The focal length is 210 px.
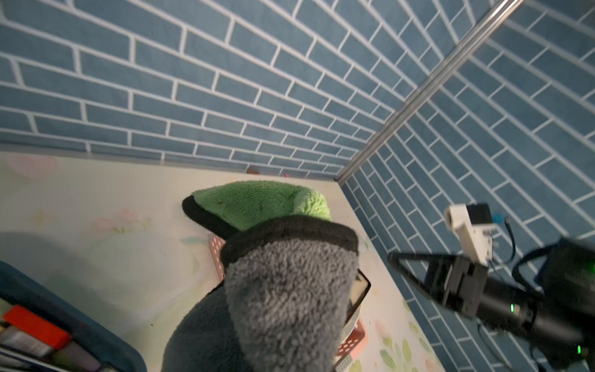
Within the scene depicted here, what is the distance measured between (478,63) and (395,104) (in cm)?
20.7

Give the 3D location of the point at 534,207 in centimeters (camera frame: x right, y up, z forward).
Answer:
(56.4, -2.0, 48.1)

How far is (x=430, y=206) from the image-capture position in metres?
0.638

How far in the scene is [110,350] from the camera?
24.2 centimetres

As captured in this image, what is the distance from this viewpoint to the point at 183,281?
35.1cm

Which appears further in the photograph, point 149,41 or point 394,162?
point 394,162

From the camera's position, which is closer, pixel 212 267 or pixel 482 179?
pixel 212 267

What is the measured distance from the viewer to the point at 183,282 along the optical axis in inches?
13.79

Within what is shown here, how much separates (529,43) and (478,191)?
336mm

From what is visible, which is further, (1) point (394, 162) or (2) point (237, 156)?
(1) point (394, 162)

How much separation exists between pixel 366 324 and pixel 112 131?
2.170 ft

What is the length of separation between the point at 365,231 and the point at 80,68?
0.783 meters

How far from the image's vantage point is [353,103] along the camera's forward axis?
1.860 feet

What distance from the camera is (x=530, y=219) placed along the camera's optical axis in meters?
0.486

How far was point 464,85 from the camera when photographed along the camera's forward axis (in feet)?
1.881

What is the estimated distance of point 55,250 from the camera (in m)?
0.289

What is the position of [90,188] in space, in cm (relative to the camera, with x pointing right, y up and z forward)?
(-34.6, 1.5, 35.8)

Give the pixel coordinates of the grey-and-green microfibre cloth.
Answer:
(290, 290)
